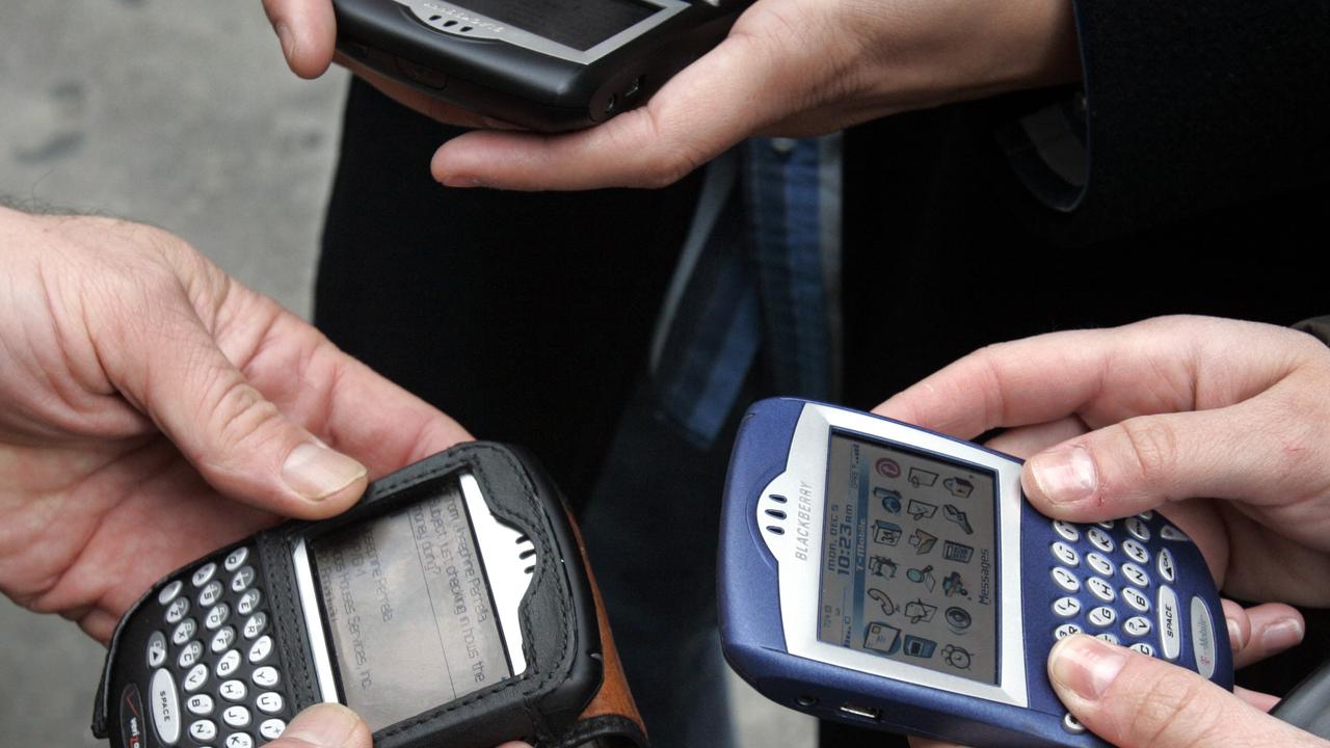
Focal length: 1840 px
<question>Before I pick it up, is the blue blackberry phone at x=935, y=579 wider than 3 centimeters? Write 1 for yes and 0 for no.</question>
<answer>1</answer>
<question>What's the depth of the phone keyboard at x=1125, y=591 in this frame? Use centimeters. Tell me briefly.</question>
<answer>Roughly 39.7 centimeters from the viewpoint.</answer>
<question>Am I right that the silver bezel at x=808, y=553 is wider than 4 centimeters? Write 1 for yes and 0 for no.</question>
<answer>1</answer>
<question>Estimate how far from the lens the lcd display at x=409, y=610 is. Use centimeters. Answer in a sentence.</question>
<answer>The lcd display at x=409, y=610 sits about 40.4 centimeters away.</answer>
